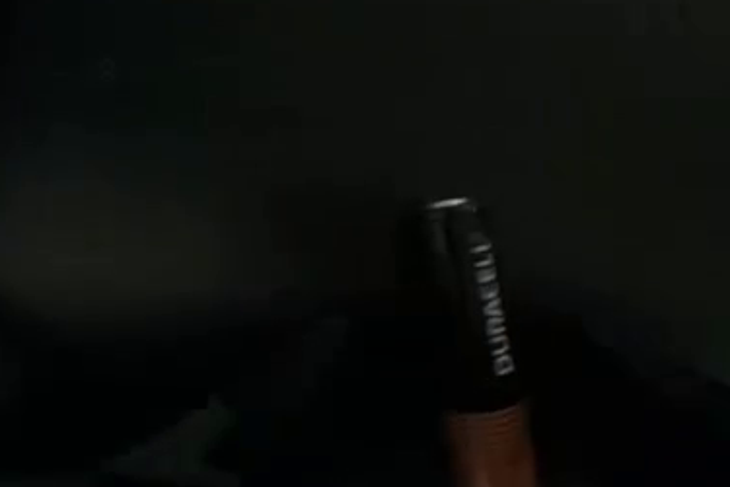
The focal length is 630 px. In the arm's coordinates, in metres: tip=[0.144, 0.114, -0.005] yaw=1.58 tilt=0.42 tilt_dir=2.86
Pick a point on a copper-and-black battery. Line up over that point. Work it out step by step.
Copper-and-black battery: at (481, 365)
Going straight down, the gripper lands at: (457, 346)
Error right in the image ≈ 0.004 m
Error up in the image ≈ -0.003 m
Image right, in the arm's axes = (cos(yaw), sin(yaw)) = (cos(1.58), sin(1.58)) = (-0.009, 1.000)
Image up, in the arm's axes = (-sin(yaw), cos(yaw)) = (-1.000, -0.009)
Move = error right × image right + error up × image up = 0.004 × (-0.009, 1.000) + (-0.003) × (-1.000, -0.009) = (0.003, 0.004) m
New position = tip + move = (0.144, 0.114) + (0.003, 0.004) = (0.147, 0.118) m
Distance to move = √(0.003² + 0.004²) = 0.005 m
Lined up to begin with (within 0.02 m)? 0.005 < 0.02, so yes
